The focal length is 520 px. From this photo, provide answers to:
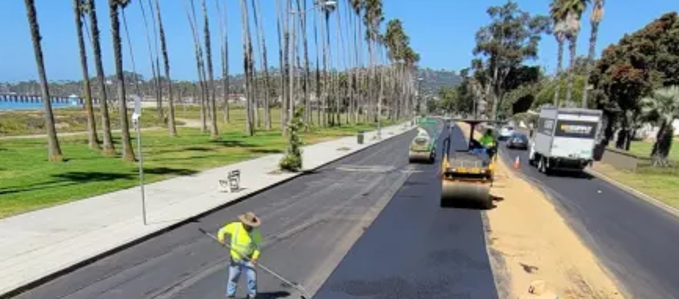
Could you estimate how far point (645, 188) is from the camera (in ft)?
75.3

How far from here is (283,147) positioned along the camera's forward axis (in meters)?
36.3

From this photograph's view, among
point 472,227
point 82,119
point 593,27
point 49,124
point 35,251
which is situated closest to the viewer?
point 35,251

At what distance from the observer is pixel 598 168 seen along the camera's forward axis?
103ft

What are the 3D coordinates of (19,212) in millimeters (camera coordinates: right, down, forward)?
(-8045, 1570, 13122)

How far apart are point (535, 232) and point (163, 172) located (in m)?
14.7

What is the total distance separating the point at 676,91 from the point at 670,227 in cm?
1965

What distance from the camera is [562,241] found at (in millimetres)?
12691

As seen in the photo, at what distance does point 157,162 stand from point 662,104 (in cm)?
2904

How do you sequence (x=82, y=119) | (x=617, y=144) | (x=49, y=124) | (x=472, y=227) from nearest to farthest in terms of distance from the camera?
(x=472, y=227)
(x=49, y=124)
(x=617, y=144)
(x=82, y=119)

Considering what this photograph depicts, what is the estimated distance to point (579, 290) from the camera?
9.33 metres

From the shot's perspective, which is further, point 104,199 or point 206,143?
point 206,143

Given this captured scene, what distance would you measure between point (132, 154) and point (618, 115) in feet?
123

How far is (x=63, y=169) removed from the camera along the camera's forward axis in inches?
823

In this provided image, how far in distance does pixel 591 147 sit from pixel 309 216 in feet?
53.7

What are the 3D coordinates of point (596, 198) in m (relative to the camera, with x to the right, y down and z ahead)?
(9.74, 1.83, 19.96)

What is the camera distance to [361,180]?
2217 cm

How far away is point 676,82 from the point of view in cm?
3827

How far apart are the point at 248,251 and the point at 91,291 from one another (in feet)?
8.82

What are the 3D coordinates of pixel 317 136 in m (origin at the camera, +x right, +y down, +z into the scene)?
(-2.13, -1.23, 50.19)

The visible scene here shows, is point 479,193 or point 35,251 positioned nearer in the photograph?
point 35,251

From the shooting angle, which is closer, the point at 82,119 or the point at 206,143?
the point at 206,143

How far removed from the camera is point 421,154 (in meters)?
28.9
